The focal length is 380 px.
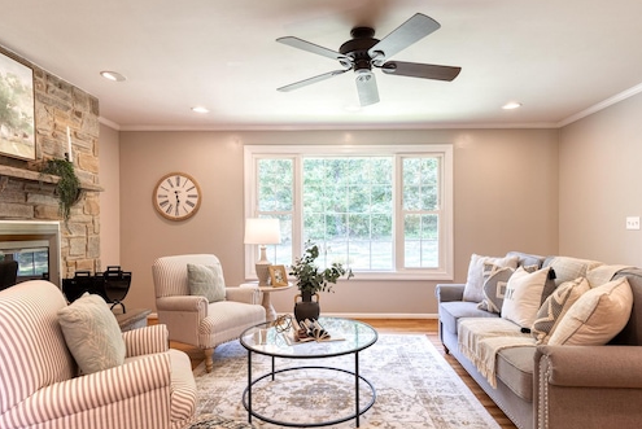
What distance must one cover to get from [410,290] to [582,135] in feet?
8.48

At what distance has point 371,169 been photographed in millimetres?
4790

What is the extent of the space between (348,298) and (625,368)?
3255 mm

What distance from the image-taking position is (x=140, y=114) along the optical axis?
13.7 feet

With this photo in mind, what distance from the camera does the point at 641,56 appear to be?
2.85 metres

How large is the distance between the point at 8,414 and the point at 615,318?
2547 millimetres

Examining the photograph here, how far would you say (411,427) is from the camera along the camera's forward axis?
213cm

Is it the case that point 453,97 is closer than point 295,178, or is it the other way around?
point 453,97

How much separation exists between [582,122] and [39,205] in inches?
211

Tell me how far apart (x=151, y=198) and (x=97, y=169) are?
0.99m

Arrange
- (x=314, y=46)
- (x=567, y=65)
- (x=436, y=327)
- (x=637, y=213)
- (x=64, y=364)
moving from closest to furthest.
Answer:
(x=64, y=364)
(x=314, y=46)
(x=567, y=65)
(x=637, y=213)
(x=436, y=327)

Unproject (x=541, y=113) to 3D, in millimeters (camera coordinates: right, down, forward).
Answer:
(2433, -1108, 4261)

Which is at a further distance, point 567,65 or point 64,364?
point 567,65

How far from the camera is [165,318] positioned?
3145mm

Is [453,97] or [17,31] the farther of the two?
[453,97]

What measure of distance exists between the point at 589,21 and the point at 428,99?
4.98ft

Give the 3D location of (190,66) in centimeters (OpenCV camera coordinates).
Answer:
(-101, -113, 294)

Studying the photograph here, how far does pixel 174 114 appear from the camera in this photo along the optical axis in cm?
420

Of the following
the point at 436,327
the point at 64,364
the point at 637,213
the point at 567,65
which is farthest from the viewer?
the point at 436,327

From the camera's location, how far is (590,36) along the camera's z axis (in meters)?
2.53

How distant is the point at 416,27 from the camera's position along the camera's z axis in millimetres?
1893

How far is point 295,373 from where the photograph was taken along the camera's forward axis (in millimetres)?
2895

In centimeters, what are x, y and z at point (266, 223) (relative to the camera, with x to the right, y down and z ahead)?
(-56, 10, 388)
